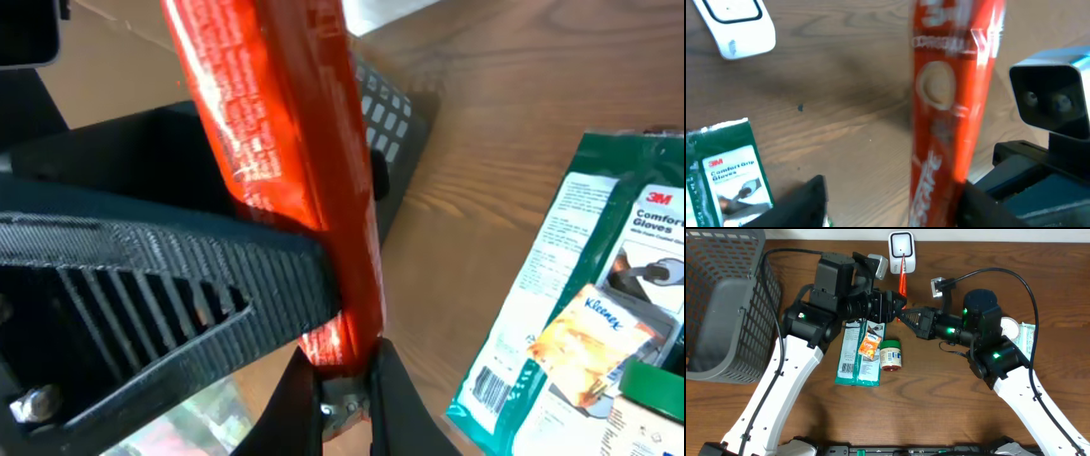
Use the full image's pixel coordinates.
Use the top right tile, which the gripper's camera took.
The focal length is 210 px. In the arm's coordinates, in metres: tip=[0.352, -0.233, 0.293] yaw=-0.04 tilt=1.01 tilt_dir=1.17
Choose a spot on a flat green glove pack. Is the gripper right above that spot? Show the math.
Flat green glove pack: pixel (733, 170)
Going straight down, the gripper lands at: (887, 186)
Offset right in the picture: about -0.094 m
Offset up in the picture: about 0.042 m
Picture right, in the arm's axes = (cos(yaw), sin(yaw)) = (cos(-0.04), sin(-0.04)) = (0.999, -0.040)
Picture up, in the arm's axes = (-sin(yaw), cos(yaw)) = (0.040, 0.999)
Move = offset right * picture right + offset up * picture up = -0.094 * (0.999, -0.040) + 0.042 * (0.040, 0.999) = (-0.092, 0.046) m
Target = tip + move = (0.352, -0.233) + (-0.092, 0.046) = (0.260, -0.187) m
Length of the move = sqrt((-0.092)^2 + 0.046^2) = 0.103 m
Lined up (within 0.02 m)? 0.103 >= 0.02, so no
